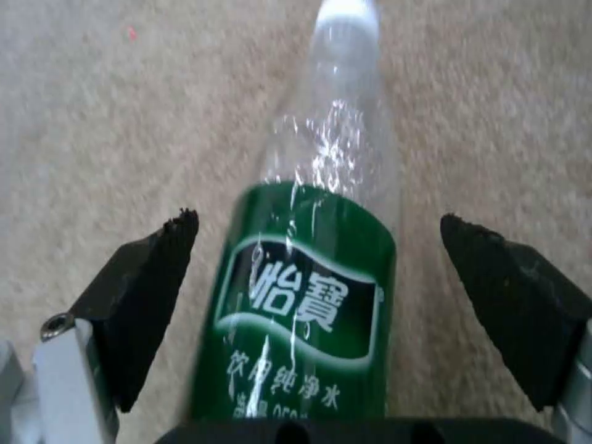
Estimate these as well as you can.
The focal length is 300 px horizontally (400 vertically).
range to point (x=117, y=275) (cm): 8.0
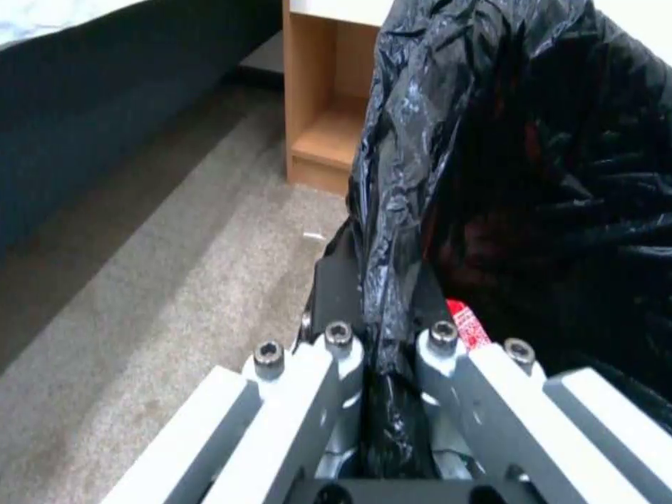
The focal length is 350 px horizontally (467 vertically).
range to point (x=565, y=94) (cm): 15.9
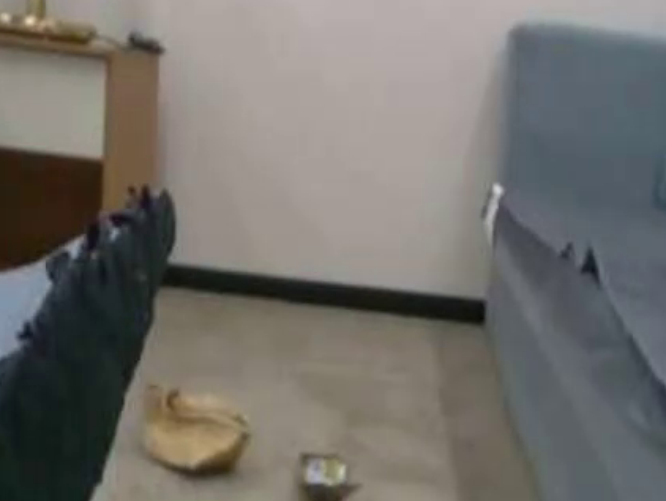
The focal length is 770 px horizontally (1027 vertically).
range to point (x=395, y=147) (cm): 193.1
